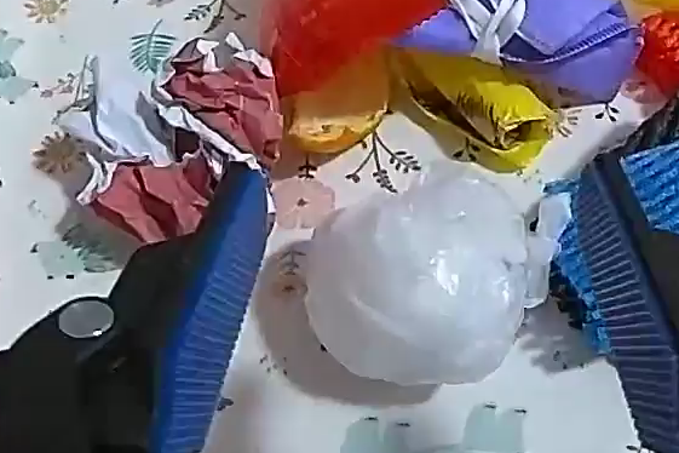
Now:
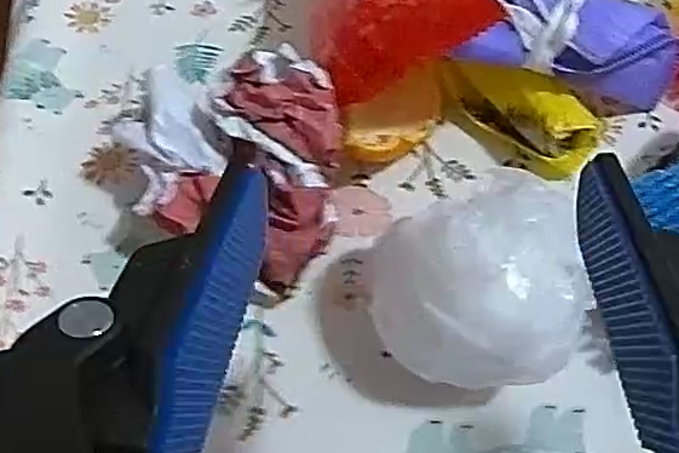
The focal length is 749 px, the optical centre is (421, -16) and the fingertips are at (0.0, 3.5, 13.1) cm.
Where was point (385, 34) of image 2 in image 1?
[326, 22]
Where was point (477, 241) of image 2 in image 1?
[407, 234]
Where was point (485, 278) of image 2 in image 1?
[415, 272]
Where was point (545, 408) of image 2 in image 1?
[484, 408]
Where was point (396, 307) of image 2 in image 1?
[327, 300]
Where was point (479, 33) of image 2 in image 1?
[424, 21]
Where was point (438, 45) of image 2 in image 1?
[381, 33]
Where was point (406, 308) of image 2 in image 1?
[336, 301]
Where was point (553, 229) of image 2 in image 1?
[486, 223]
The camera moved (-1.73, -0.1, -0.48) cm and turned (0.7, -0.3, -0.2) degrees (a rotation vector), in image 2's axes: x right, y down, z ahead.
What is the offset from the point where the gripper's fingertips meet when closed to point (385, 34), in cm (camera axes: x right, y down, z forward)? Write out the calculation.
Match in image 1: (326, 22)
Lens distortion: small
Without the rotation = (326, 22) rotated by (-0.7, 0.3, 0.2) degrees = (330, 31)
Parallax in x = 330 - 385 = -55 px
Pixels from centre = 330 - 421 = -91 px
Depth = (focal length * move right - pixels from centre * move ahead) / parallax = (749 * (-1.73) - (-91) * (-0.48)) / (-55) = (-1295.77 - 43.68) / (-55) = -1339.45 / (-55) = 24.4 cm
Right of the camera = (x - centre x) * depth / focal length = (385 - 421) * 24.4 / 749 = -1.2 cm
Down from the camera = (y - centre y) * depth / focal length = (34 - (-16)) * 24.4 / 749 = 1.6 cm
From the fingertips = (right, down, depth) - fingertips = (-1.2, 1.6, 24.4) - (0.0, 3.5, 13.1) = (-1.2, -1.9, 11.3) cm
Between the fingers? no
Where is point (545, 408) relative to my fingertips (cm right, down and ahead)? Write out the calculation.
Match in image 1: (484, 408)
Lens distortion: too large to triangulate
Estimated depth ≈ 18.7 cm
Right of the camera ≈ 3.5 cm
Down from the camera ≈ 12.1 cm
From the fingertips = (right, down, depth) - fingertips = (3.5, 12.1, 18.7) - (0.0, 3.5, 13.1) = (3.5, 8.6, 5.6) cm
Between the fingers? no
